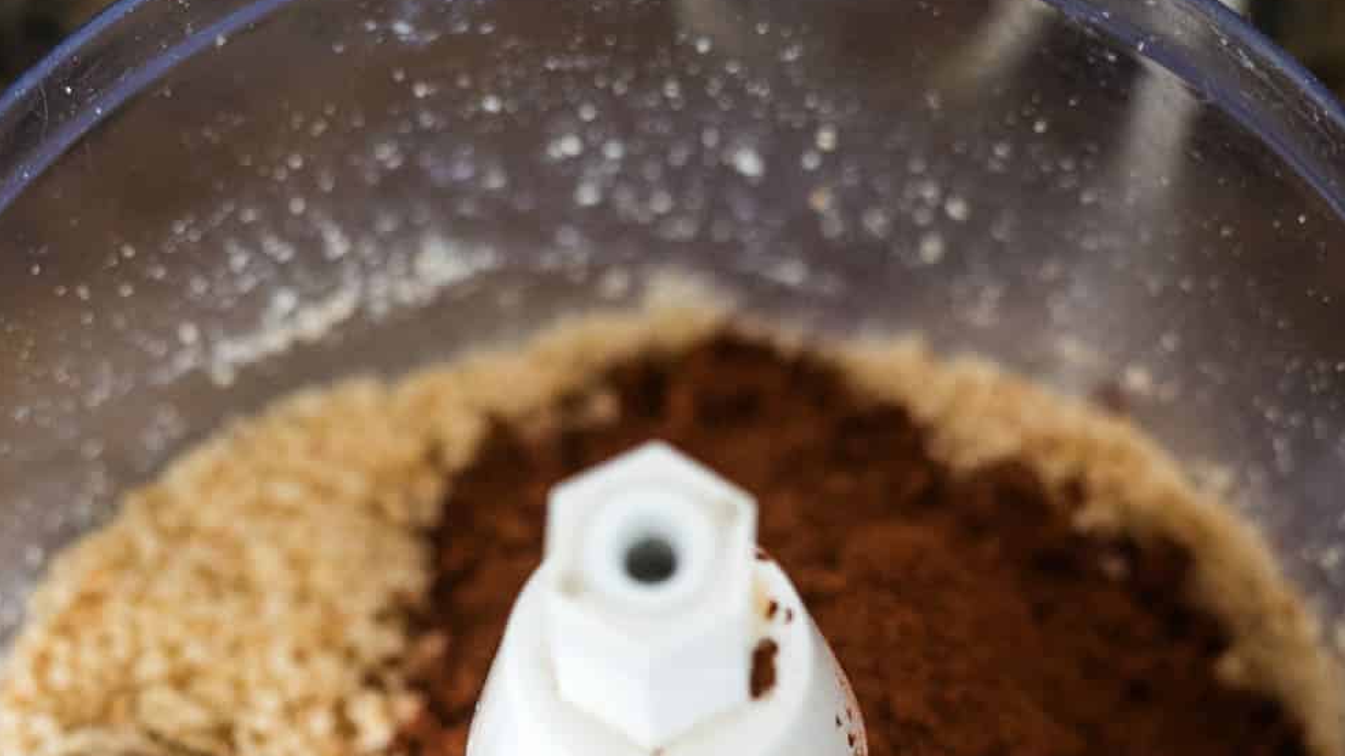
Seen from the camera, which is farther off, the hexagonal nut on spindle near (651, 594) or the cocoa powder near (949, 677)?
The cocoa powder
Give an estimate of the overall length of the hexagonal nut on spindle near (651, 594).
Approximately 0.029 m
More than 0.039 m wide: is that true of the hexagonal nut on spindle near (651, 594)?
No
